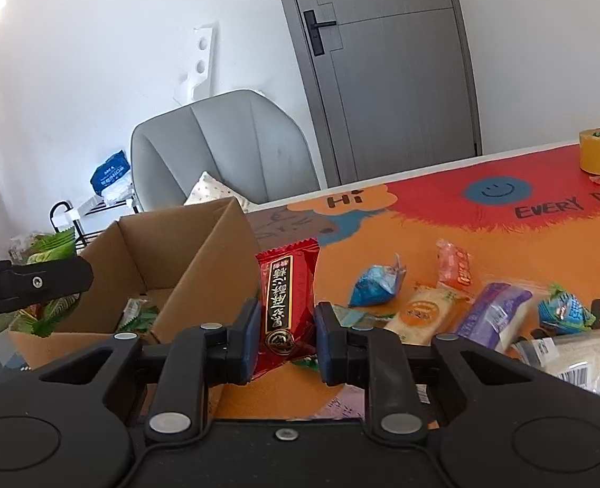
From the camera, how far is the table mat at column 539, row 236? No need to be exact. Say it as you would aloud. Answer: Three hundred forty-six millimetres.
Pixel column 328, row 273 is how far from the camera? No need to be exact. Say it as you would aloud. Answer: Three hundred ninety-four millimetres.
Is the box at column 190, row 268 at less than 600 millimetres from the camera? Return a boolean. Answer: True
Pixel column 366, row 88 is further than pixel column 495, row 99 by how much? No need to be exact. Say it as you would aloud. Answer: Two hundred fifty millimetres.
